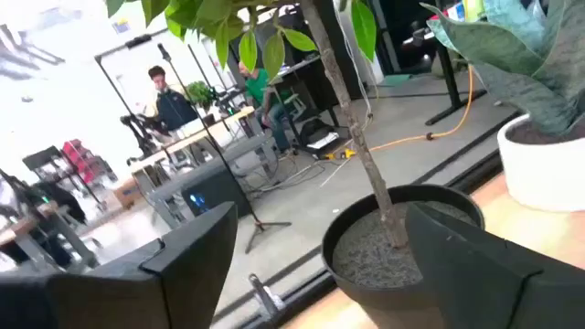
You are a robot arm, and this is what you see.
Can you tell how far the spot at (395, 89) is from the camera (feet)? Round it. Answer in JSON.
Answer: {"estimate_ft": 16}
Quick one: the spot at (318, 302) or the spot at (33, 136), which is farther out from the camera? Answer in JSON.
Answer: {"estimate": "spot at (33, 136)"}
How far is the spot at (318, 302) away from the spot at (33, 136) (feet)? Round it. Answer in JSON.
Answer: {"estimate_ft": 15}
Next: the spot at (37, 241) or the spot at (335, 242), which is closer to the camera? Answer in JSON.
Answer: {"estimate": "spot at (335, 242)"}
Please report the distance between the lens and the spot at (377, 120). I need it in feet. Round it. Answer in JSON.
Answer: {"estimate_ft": 12}
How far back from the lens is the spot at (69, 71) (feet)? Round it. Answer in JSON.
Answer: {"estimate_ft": 12}
